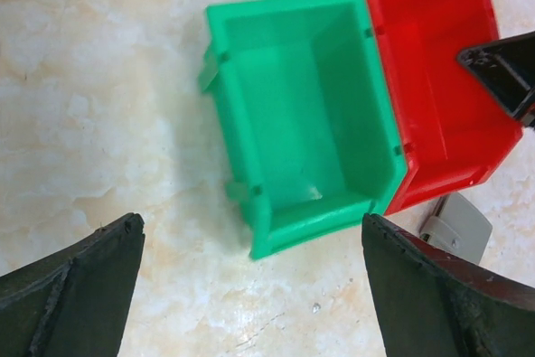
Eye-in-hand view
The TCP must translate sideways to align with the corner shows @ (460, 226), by 217 millimeters right.
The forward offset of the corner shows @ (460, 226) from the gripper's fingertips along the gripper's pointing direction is 137 millimeters.
